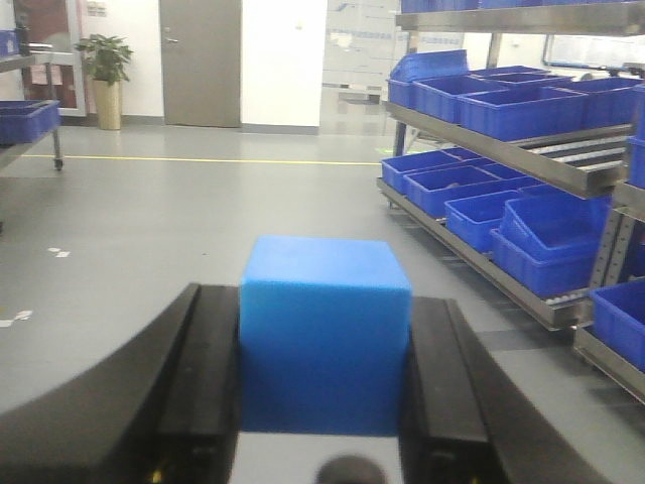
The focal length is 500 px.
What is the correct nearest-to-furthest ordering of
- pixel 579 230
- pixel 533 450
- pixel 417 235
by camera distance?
pixel 533 450 < pixel 579 230 < pixel 417 235

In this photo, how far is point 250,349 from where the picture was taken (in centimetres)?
9.5

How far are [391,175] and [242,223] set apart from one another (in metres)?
0.971

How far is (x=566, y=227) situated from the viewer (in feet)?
7.159

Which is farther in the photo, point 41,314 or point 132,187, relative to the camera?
point 132,187

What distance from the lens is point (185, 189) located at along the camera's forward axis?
3.527 m

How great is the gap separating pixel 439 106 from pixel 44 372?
209.6cm

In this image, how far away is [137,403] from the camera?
0.069m

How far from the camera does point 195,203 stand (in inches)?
128.41

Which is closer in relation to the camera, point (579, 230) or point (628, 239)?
point (628, 239)

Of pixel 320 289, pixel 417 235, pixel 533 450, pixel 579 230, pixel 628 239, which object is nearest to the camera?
pixel 533 450

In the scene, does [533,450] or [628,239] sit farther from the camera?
[628,239]

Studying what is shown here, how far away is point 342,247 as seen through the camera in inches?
4.22

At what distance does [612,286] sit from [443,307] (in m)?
1.890

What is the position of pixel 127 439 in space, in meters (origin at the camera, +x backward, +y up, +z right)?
(-0.063, -0.028, -0.023)

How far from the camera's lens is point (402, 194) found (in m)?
3.007

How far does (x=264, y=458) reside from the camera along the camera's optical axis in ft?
4.469

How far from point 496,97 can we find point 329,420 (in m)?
2.565

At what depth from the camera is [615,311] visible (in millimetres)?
1557

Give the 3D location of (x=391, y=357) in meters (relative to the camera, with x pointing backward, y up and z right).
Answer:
(-0.095, -0.027, 0.015)

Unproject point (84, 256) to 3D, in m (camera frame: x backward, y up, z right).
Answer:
(-2.427, -0.192, -1.107)

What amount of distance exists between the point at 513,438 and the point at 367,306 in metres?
0.031

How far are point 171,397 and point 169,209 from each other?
3.169 m
